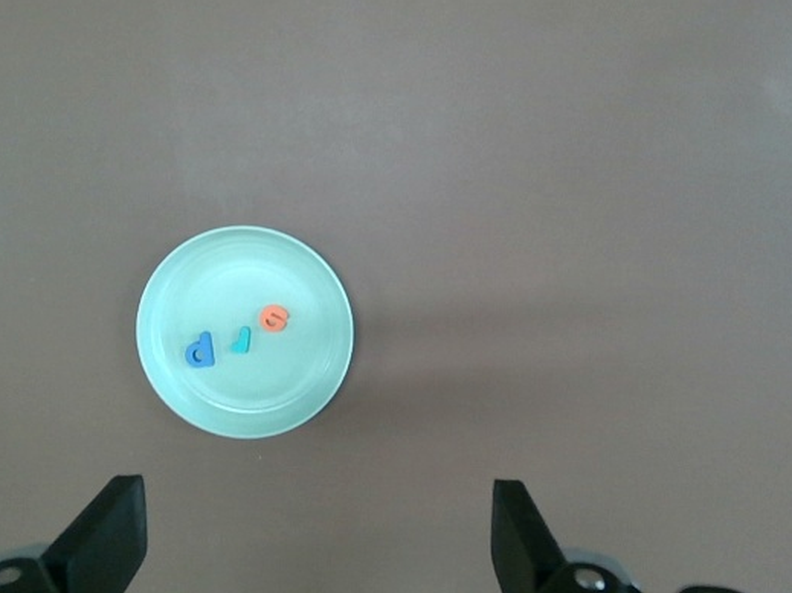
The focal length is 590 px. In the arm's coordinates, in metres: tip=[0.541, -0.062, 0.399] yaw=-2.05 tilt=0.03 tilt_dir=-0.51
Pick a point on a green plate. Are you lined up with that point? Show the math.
Green plate: pixel (247, 401)
Spot straight below the gripper: (348, 309)
Gap right in the picture ≈ -0.099 m
Gap up in the picture ≈ -0.092 m
Picture right, in the arm's axes = (cos(yaw), sin(yaw)) = (cos(-2.05), sin(-2.05)) = (-0.461, -0.887)
Picture up, in the arm's axes = (-sin(yaw), cos(yaw)) = (0.887, -0.461)
Move = gap right · picture right + gap up · picture up = -0.099 · (-0.461, -0.887) + (-0.092) · (0.887, -0.461) = (-0.036, 0.130) m
New position = tip + move = (0.541, -0.062) + (-0.036, 0.130) = (0.505, 0.068) m
Distance to move = √((-0.036)² + 0.130²) = 0.135 m
Lined up (within 0.02 m)? 0.135 ≥ 0.02, so no
